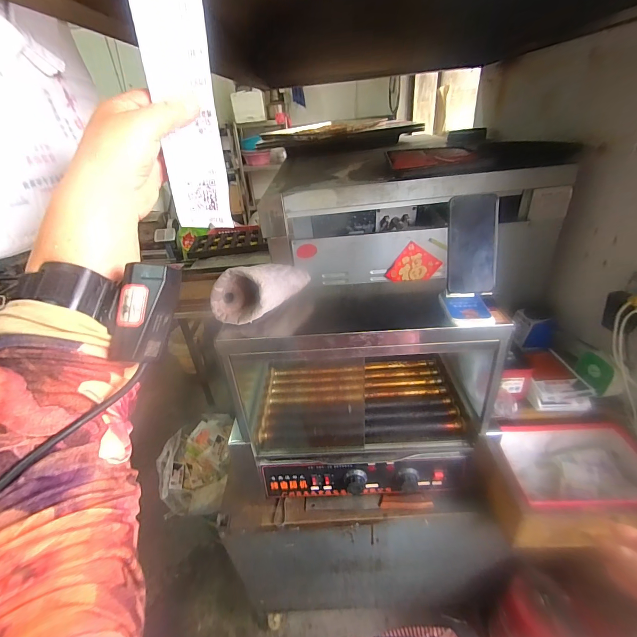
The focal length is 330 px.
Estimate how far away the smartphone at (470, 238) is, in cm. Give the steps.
Edge pixels: (473, 194), (471, 294)
Actual size across the view: about 16.5 cm
Apparent size = sqrt((473 - 471)^2 + (294 - 194)^2) = 100 px
Depth = focal length * actual size / apparent size = 330 * 16.5 / 100 = 54.5 cm
